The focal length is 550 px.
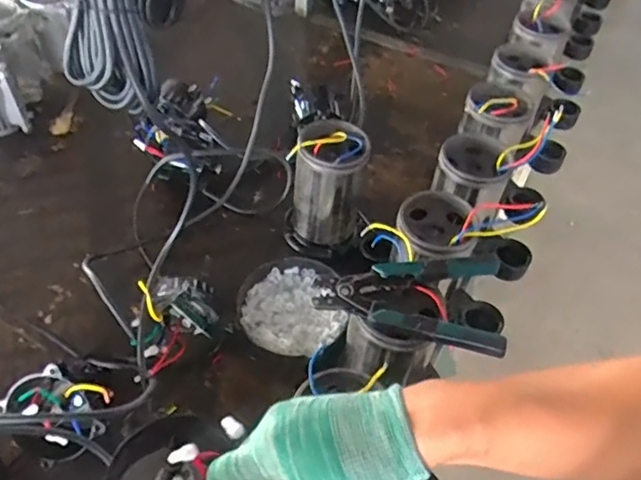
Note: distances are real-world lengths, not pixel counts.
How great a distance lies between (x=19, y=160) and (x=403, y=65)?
0.742 metres

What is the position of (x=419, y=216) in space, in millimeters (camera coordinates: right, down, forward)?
(114, -27, 634)

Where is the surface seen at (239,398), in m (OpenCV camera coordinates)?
(-0.101, 0.197, 0.684)

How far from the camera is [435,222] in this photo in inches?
24.86

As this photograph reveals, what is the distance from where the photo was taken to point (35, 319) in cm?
73.1

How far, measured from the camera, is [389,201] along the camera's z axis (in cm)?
90.3

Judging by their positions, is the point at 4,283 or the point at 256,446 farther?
the point at 4,283

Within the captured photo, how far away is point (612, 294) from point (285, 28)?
1.290 metres

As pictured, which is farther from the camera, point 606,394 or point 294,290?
point 294,290

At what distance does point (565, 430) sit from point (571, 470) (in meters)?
0.030

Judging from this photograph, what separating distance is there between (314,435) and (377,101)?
0.827m

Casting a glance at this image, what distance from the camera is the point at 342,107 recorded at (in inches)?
36.91

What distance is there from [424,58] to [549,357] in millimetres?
1046

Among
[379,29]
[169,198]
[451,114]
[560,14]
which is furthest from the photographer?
[379,29]

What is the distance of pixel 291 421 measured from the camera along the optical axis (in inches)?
13.26

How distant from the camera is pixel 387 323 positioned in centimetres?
50.9

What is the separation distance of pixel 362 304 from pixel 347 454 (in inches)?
8.67

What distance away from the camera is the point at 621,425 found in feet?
1.094

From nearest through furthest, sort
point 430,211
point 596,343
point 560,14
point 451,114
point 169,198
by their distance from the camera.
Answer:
1. point 430,211
2. point 169,198
3. point 560,14
4. point 451,114
5. point 596,343

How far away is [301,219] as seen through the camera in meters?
0.751

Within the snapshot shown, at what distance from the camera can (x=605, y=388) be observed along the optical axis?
33.7 cm

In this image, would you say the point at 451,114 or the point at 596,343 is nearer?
the point at 451,114

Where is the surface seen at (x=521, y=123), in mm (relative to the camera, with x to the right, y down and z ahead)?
(275, -159, 752)
